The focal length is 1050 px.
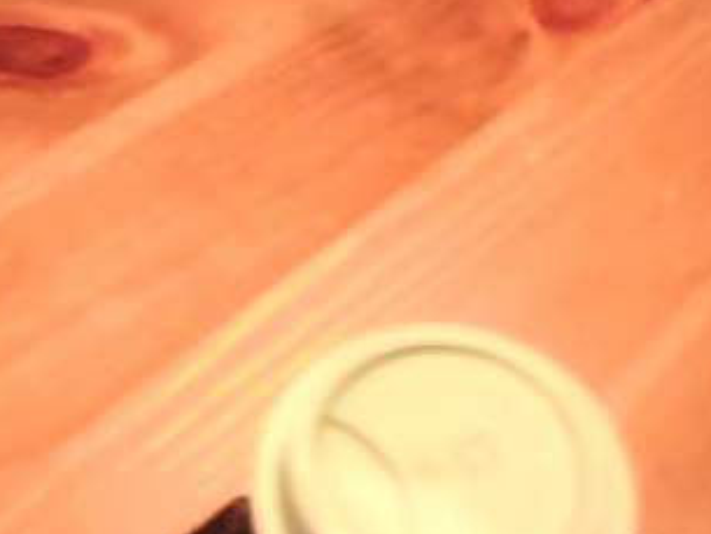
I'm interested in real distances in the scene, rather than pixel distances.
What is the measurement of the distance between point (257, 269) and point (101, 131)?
40 millimetres

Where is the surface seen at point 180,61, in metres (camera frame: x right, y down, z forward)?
(-0.031, -0.037, 0.191)

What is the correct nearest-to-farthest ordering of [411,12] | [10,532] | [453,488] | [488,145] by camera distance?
[453,488] → [10,532] → [488,145] → [411,12]

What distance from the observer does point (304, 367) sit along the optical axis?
0.152 m

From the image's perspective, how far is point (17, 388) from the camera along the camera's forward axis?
0.147m

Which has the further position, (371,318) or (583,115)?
(583,115)

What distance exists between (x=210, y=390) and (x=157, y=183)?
0.135ft

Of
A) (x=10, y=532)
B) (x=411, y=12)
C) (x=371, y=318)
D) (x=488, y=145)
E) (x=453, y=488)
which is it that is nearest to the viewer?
(x=453, y=488)

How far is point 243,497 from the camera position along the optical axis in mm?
138

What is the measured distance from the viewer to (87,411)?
145 millimetres

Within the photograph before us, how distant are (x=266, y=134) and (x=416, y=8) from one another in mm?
45

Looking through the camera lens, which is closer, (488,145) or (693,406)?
(693,406)

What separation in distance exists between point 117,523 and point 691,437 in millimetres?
80

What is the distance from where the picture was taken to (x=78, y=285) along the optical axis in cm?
15.8

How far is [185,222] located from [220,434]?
0.128ft

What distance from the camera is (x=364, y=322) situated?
15.7cm

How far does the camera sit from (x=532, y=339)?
0.157m

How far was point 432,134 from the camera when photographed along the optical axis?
183 millimetres

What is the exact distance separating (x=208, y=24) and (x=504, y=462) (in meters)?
0.123

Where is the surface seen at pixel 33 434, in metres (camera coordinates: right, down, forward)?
(-0.044, 0.023, 0.142)

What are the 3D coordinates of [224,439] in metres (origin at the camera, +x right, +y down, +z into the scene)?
(-0.018, 0.024, 0.144)

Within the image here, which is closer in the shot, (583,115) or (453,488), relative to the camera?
(453,488)

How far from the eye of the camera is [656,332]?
0.160 meters
